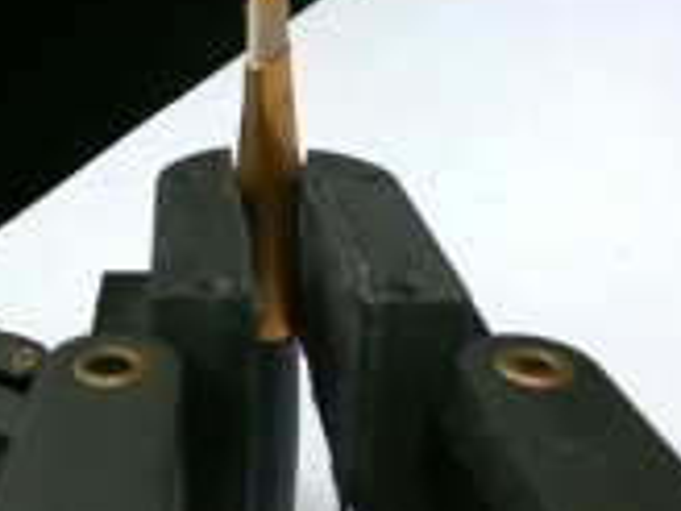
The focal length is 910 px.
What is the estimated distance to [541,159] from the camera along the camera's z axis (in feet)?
1.247

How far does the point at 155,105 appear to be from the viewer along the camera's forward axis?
1267 mm

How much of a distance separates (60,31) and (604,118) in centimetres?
90.6

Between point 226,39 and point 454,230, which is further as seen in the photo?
point 226,39

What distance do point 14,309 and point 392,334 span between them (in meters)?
0.394

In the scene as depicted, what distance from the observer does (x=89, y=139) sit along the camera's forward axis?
119.5cm

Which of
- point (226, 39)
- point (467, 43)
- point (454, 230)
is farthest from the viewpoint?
point (226, 39)

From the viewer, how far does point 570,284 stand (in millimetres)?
323

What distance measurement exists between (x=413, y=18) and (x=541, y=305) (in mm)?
254

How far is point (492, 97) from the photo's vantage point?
1.407 feet

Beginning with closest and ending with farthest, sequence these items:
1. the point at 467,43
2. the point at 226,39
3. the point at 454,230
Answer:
the point at 454,230 < the point at 467,43 < the point at 226,39

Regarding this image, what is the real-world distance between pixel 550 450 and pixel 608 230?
0.283 m

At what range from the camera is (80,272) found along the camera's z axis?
1.442 ft

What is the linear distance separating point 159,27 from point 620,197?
1.008m

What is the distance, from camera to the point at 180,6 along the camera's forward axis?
126.1cm

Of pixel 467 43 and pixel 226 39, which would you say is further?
pixel 226 39

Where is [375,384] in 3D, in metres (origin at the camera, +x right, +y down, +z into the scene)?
(0.003, 0.011, 0.079)

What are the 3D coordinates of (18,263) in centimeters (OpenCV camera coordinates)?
(-17.2, 0.5, 46.6)

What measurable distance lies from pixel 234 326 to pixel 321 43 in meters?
0.483

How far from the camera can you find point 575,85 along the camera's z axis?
16.23 inches

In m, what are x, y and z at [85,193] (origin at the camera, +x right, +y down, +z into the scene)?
(-0.147, -0.035, 0.502)

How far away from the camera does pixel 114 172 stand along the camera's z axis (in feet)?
1.664
